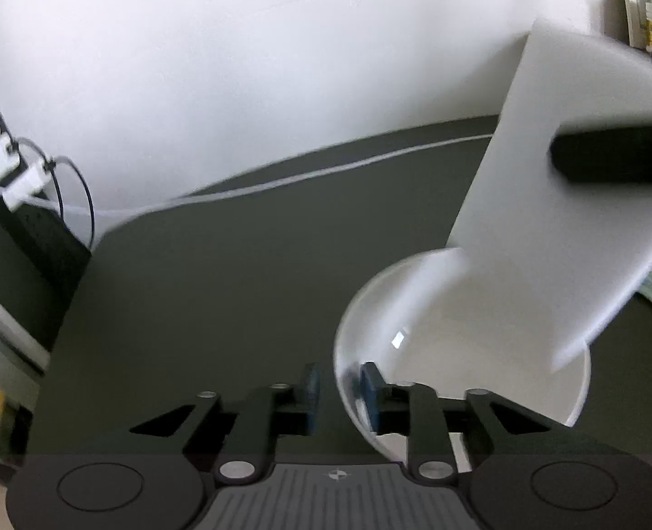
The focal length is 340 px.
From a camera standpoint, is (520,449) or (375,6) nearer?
(520,449)

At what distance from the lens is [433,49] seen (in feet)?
1.427

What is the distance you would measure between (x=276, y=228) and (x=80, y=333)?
295mm

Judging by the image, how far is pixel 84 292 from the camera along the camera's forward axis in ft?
1.376

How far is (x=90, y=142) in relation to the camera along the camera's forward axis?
18.77 inches

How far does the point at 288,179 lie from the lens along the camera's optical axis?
1.521 feet

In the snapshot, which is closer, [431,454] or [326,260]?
[431,454]

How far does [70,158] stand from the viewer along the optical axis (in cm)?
48.5

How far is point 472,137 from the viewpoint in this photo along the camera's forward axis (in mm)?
441

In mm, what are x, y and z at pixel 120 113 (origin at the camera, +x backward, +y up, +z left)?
(-456, 258, 345)

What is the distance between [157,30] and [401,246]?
1.551 ft

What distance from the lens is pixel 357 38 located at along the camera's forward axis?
1.384 ft

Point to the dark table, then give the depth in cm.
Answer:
(206, 298), 33.3 cm

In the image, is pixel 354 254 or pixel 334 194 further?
pixel 334 194

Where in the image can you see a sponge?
(561, 225)

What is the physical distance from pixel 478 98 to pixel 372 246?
1.265ft

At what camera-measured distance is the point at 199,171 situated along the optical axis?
0.557 m

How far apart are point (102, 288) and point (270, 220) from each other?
264mm

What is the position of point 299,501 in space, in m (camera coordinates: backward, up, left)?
(-0.048, -0.040, 0.005)

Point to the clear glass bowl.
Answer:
[461,334]
